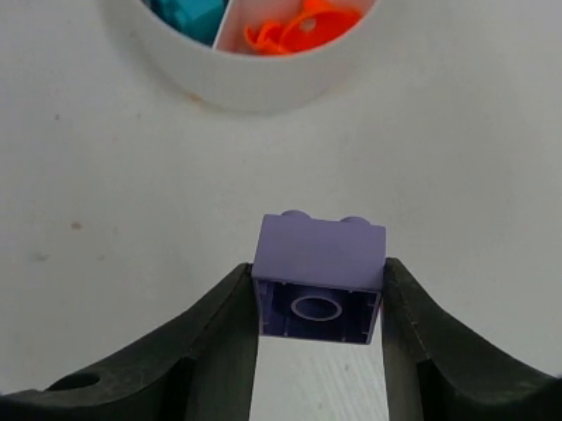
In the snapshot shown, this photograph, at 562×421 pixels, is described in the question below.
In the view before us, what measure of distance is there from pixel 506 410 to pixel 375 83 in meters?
0.360

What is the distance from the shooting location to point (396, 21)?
395 mm

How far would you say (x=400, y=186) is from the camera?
36.9 cm

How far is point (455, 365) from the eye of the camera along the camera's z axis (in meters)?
0.078

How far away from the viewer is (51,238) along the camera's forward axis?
34.5cm

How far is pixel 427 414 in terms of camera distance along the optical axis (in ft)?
0.226

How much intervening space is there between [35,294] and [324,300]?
0.247m

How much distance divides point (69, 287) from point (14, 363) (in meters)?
0.050

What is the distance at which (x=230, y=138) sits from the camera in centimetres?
36.7

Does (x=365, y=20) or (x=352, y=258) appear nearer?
(x=352, y=258)

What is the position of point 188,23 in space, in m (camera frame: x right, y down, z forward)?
(-0.046, -0.095, 0.286)

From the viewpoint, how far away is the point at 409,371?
8.5cm

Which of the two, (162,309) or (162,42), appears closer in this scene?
(162,42)

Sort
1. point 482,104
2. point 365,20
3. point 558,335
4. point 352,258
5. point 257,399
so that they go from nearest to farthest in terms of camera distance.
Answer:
1. point 352,258
2. point 365,20
3. point 257,399
4. point 558,335
5. point 482,104

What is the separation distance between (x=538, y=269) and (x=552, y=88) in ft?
0.454

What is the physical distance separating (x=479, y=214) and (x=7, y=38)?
12.92 inches

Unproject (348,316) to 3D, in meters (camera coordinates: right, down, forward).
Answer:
(0.018, 0.028, 0.150)

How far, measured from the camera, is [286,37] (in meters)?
0.311

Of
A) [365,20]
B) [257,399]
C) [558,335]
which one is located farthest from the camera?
[558,335]

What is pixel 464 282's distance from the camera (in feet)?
1.178

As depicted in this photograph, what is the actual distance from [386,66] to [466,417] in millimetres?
366

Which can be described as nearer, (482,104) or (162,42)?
(162,42)

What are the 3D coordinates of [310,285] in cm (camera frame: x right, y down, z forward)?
(0.7, 1.8, 13.7)
